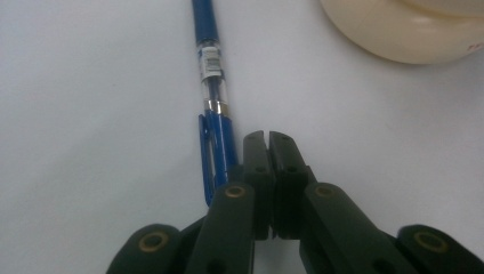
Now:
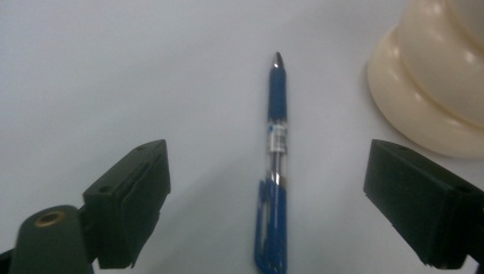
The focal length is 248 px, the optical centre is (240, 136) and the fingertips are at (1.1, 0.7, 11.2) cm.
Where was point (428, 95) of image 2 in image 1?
out of view
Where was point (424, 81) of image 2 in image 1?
out of view
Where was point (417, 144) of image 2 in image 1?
[377, 55]
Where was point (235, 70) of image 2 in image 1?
out of view
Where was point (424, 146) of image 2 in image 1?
[384, 57]
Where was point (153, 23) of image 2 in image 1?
out of view
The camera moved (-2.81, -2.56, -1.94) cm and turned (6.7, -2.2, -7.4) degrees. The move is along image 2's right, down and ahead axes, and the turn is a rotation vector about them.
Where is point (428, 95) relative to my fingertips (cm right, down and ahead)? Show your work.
Same point in image 1: out of view, so can't triangulate
Depth by eye ≈ 13.1 cm
Right of the camera = (x - centre x) × depth / focal length = (428 - 240) × 13.1 / 248 = 9.9 cm
Down from the camera = (y - centre y) × depth / focal length = (95 - 136) × 13.1 / 248 = -2.2 cm
From the fingertips = (right, down, depth) - fingertips = (9.9, -2.2, 13.1) - (1.1, 0.7, 11.2) = (8.8, -2.9, 1.9) cm
Between the fingers? no
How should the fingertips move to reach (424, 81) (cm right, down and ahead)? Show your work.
Same point in image 1: out of view, so can't triangulate
Depth by eye ≈ 12.8 cm
Right of the camera = (x - centre x) × depth / focal length = (424 - 240) × 12.8 / 248 = 9.5 cm
Down from the camera = (y - centre y) × depth / focal length = (81 - 136) × 12.8 / 248 = -2.8 cm
From the fingertips = (right, down, depth) - fingertips = (9.5, -2.8, 12.8) - (1.1, 0.7, 11.2) = (8.4, -3.5, 1.6) cm
Between the fingers? no
